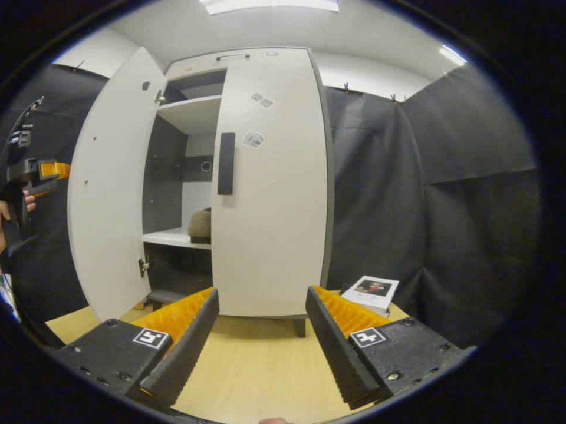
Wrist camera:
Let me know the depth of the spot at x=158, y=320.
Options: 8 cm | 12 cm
8 cm
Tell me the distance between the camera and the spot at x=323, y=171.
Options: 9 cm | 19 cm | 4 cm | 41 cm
41 cm
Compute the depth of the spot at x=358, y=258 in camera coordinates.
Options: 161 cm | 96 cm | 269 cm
96 cm
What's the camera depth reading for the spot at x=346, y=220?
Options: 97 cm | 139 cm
97 cm
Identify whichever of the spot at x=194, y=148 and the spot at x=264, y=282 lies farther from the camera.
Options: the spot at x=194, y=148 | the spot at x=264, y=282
the spot at x=194, y=148
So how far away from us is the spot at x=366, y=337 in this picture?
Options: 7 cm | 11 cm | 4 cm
7 cm
